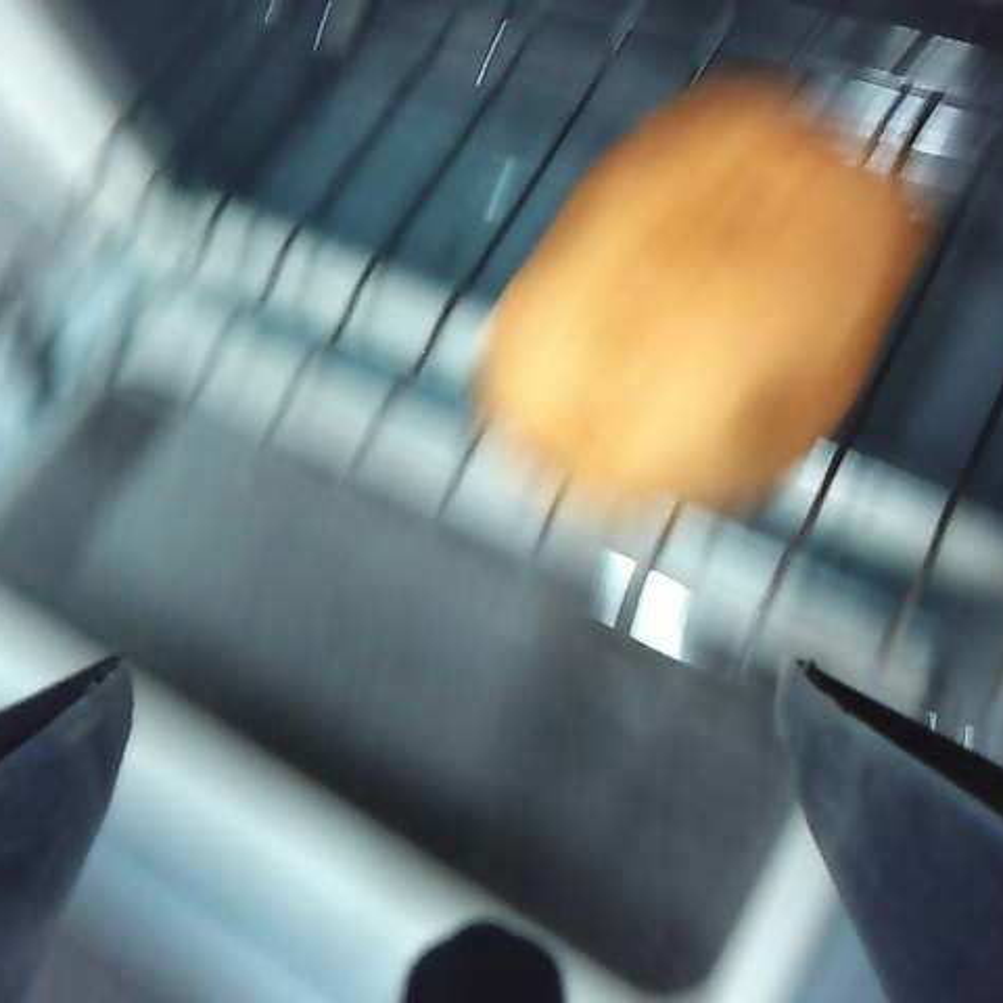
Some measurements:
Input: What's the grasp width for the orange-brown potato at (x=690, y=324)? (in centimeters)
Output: 6.2 cm wide.
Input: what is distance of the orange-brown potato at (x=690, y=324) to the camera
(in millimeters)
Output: Its depth is about 153 mm.
